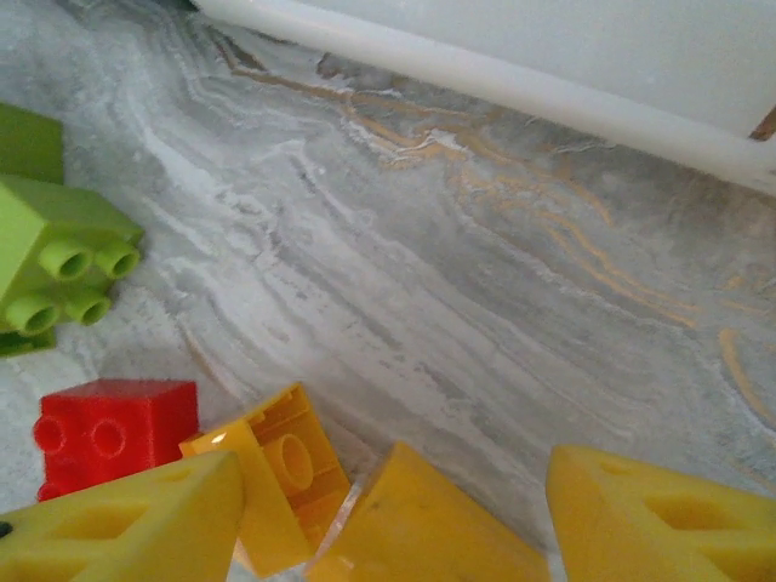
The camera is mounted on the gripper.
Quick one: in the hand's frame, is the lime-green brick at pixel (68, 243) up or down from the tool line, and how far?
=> up 1.4 inches
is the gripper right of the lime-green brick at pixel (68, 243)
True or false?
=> true
